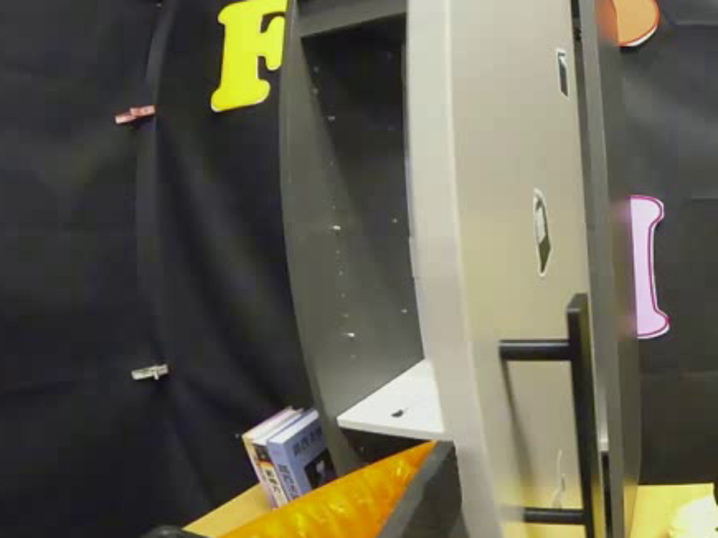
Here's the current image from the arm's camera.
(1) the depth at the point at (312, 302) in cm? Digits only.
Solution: 64.3
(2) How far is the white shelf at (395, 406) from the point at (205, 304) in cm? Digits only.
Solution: 67.0
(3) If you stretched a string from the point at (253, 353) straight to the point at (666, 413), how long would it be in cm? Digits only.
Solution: 85.8
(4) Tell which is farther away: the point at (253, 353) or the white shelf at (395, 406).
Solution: point at (253, 353)
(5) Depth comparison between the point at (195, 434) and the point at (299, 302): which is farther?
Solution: point at (195, 434)
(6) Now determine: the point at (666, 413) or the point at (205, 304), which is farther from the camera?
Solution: point at (205, 304)
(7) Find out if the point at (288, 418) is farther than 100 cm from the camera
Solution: no
